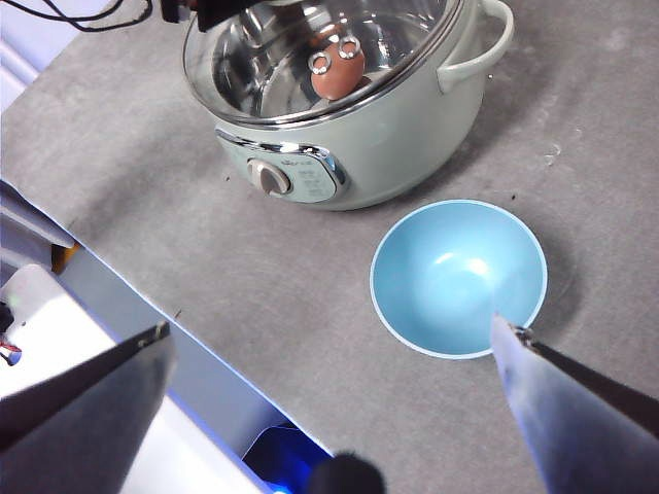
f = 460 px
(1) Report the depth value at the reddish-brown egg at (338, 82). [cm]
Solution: 42.0
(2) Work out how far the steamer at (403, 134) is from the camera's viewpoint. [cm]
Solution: 34.8
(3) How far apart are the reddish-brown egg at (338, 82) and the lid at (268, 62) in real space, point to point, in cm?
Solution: 8.9
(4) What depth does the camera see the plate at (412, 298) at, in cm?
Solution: 36.8
